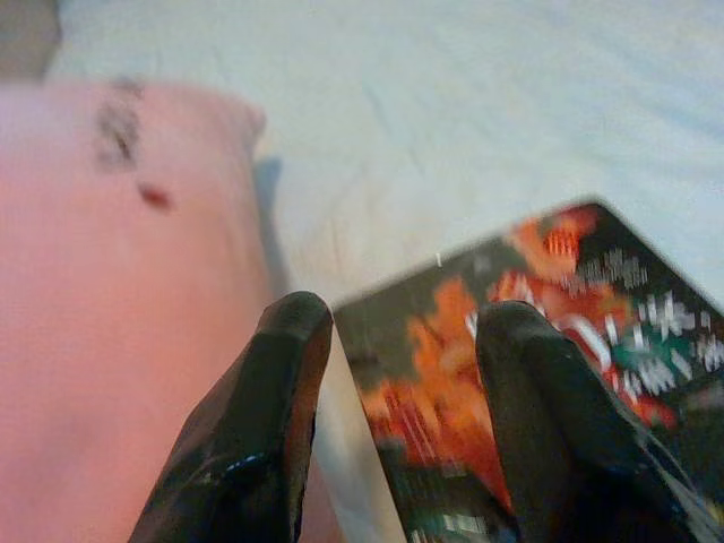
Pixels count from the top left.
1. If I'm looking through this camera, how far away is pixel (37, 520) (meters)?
around 0.090 meters
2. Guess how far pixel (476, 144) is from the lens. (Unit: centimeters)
around 30.7 centimeters
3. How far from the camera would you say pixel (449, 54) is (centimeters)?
around 39.8 centimeters
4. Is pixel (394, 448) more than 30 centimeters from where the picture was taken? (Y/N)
N
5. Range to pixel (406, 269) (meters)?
around 0.243 meters
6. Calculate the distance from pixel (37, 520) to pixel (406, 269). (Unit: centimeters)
around 18.3 centimeters
